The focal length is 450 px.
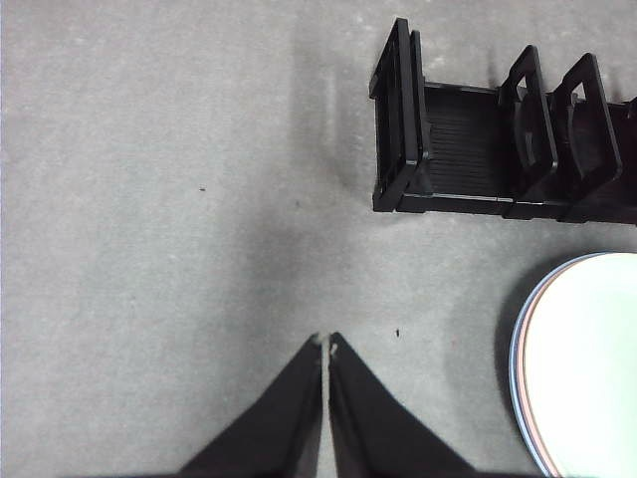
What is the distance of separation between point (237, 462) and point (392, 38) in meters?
0.334

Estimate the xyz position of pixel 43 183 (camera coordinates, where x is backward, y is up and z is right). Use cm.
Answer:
(-32.9, 4.0, -20.4)

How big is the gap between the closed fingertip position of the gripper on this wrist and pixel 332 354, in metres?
0.016

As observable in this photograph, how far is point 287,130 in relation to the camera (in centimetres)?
37.5

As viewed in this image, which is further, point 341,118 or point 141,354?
point 341,118

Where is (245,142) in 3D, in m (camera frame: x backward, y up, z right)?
(-0.365, 0.078, -0.065)

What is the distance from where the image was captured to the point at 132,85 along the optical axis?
0.366 meters

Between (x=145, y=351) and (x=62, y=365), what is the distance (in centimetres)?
5.1

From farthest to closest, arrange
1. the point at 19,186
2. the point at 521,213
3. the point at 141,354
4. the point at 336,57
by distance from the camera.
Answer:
the point at 336,57, the point at 521,213, the point at 19,186, the point at 141,354

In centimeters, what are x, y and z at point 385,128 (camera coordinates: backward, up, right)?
(-36.0, 8.8, 4.8)

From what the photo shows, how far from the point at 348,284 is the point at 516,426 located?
156 mm

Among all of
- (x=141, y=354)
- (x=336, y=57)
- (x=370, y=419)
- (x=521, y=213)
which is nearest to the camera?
(x=370, y=419)

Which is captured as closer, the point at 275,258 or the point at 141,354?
the point at 141,354

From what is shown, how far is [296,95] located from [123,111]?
139 millimetres

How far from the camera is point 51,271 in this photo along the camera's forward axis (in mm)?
310

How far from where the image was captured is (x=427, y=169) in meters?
0.366

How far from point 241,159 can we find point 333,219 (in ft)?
0.288

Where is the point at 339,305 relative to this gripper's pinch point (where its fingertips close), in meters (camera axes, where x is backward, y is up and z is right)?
(-0.211, -0.019, 0.009)

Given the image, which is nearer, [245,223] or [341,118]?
[245,223]

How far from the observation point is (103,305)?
308 mm

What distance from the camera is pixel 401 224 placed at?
364 millimetres

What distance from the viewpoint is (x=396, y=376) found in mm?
324

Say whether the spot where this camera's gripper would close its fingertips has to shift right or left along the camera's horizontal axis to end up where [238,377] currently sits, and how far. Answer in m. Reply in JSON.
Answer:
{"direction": "left", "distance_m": 0.060}

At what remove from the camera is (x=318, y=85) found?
15.55 inches

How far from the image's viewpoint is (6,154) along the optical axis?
0.331 meters

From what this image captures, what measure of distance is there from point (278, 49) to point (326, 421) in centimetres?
30.9

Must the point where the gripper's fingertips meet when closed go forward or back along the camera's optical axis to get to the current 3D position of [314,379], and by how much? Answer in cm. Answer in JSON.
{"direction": "back", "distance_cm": 2.7}
